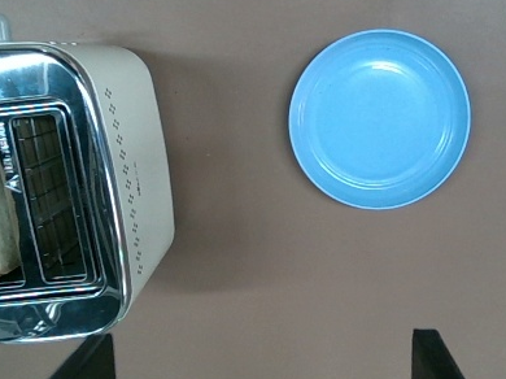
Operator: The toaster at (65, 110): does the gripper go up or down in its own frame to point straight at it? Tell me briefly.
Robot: Shift up.
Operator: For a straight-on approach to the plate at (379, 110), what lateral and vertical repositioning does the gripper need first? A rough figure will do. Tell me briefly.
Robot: Jog 0.10 metres to the right and 0.07 metres up.
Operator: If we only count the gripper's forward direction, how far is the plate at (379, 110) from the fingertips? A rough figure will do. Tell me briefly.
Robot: About 0.40 metres along the axis.
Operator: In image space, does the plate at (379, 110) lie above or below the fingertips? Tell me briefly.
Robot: The plate at (379, 110) appears above the fingertips in the shot.
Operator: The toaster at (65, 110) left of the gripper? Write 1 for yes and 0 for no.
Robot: 1
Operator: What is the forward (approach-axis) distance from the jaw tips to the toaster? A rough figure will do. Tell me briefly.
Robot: Roughly 0.23 metres.
